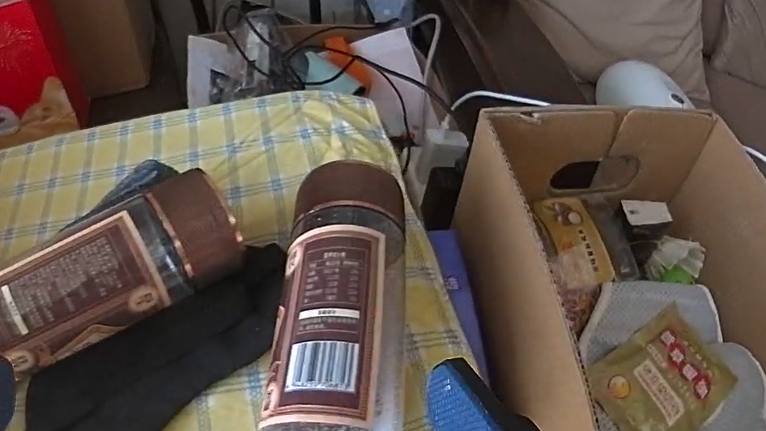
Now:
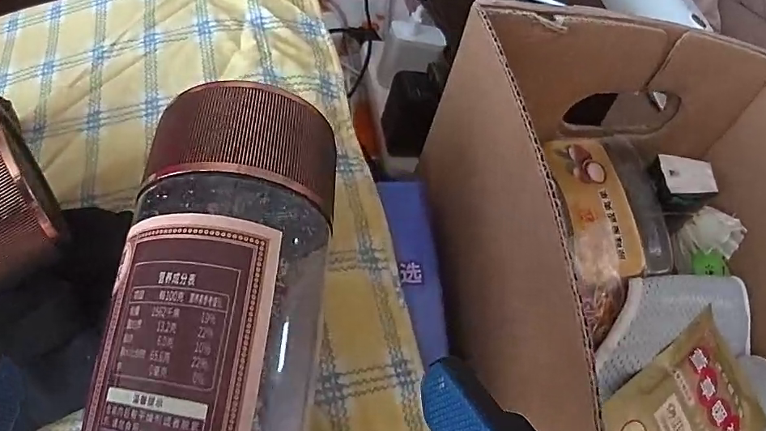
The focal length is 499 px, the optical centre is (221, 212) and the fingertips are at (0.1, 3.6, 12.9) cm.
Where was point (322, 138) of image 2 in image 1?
[399, 193]
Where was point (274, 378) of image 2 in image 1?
[386, 319]
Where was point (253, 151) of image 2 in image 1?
[365, 195]
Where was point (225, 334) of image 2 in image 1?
[364, 280]
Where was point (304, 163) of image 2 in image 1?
[392, 204]
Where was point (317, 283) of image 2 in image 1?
[401, 276]
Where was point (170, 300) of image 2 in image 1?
[332, 265]
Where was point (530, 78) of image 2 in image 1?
[520, 159]
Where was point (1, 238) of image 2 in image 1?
[213, 247]
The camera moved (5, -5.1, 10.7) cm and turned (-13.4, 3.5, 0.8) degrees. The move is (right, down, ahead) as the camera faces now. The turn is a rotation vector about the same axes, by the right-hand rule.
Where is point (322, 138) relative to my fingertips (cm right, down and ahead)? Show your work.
Match in image 1: (399, 193)
Lens distortion: small
Without the rotation = (399, 193) rotated by (13.4, -3.5, -0.8) degrees = (370, 72)
Parallax in y = 72 - 138 = -66 px
Pixels from centre = 72 - 212 = -140 px
Depth = (focal length * move down - pixels from centre * move ahead) / parallax = (499 * (-5.1) - (-140) * 10.7) / (-66) = (-2544.9 - (-1498)) / (-66) = -1046.9 / (-66) = 15.9 cm
Right of the camera = (x - centre x) * depth / focal length = (322 - 221) * 15.9 / 499 = 3.2 cm
Down from the camera = (y - centre y) * depth / focal length = (138 - 212) * 15.9 / 499 = -2.4 cm
From the fingertips = (right, down, depth) - fingertips = (3.2, -2.4, 15.9) - (0.1, 3.6, 12.9) = (3.1, -6.0, 3.0) cm
Would closing now pinch that exact spot? no
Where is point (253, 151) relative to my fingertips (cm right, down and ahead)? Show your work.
Match in image 1: (365, 195)
Lens distortion: too large to triangulate
Estimated depth ≈ 14.0 cm
Right of the camera = (x - centre x) * depth / focal length = (253 - 221) * 14.0 / 499 = 0.9 cm
Down from the camera = (y - centre y) * depth / focal length = (151 - 212) * 14.0 / 499 = -1.7 cm
From the fingertips = (right, down, depth) - fingertips = (0.9, -1.7, 14.0) - (0.1, 3.6, 12.9) = (0.8, -5.3, 1.1) cm
Would closing now pinch that exact spot? no
